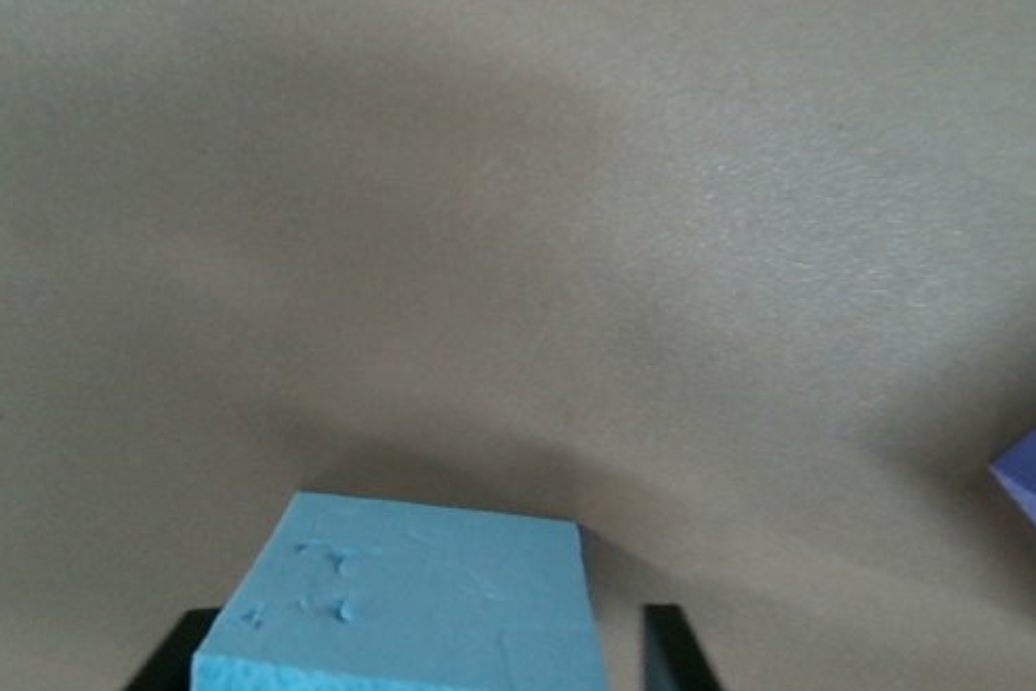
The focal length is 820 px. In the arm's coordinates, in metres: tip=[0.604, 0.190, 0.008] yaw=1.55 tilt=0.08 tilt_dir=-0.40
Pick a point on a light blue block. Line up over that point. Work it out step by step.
Light blue block: pixel (412, 668)
Where the gripper would land: (435, 630)
Error right in the image ~ 0.002 m
Error up in the image ~ 0.022 m, ignoring height (the point only appears below the landing spot because of the viewpoint)
Image right, in the arm's axes = (cos(yaw), sin(yaw)) = (cos(1.55), sin(1.55)) = (0.021, 1.000)
Image up, in the arm's axes = (-sin(yaw), cos(yaw)) = (-1.000, 0.021)
Move = error right * image right + error up * image up = 0.002 * (0.021, 1.000) + 0.022 * (-1.000, 0.021) = (-0.022, 0.002) m
Target = tip + move = (0.604, 0.190) + (-0.022, 0.002) = (0.582, 0.192) m
Distance to move = sqrt((-0.022)**2 + 0.002**2) = 0.022 m
Already lined up (within 0.02 m)? 0.022 >= 0.02, so no
